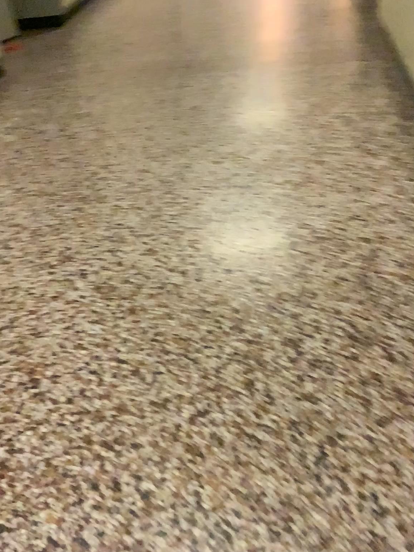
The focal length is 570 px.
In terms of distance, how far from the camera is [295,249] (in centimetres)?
207

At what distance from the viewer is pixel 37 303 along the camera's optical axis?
197cm

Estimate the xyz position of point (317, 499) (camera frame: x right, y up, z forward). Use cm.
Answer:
(25, -50, 129)

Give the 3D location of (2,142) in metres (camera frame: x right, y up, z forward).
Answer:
(-1.14, 0.74, 3.18)

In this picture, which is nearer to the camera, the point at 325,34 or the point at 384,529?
the point at 384,529

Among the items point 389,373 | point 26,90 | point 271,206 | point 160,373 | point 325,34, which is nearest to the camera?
point 389,373

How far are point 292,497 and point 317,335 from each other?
53 cm

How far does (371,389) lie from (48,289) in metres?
1.14

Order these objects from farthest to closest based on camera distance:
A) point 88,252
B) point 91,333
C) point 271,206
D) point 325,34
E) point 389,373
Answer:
point 325,34
point 271,206
point 88,252
point 91,333
point 389,373

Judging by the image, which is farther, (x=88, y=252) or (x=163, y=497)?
(x=88, y=252)

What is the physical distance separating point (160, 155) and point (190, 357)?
4.61 ft

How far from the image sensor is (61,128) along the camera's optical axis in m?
3.23

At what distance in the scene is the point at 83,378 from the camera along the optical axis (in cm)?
167

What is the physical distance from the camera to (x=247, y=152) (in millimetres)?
2754

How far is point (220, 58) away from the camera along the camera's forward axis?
405 cm

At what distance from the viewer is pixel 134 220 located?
7.70 feet

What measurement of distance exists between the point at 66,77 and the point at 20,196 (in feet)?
5.60

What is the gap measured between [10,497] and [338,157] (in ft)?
6.38

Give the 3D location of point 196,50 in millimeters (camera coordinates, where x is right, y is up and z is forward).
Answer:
(-82, 1695, 4264)

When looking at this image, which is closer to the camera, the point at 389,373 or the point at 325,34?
the point at 389,373

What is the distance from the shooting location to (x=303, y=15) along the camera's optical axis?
4.74 meters

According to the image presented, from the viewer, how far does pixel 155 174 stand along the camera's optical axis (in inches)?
105

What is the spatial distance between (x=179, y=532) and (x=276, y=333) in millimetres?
662
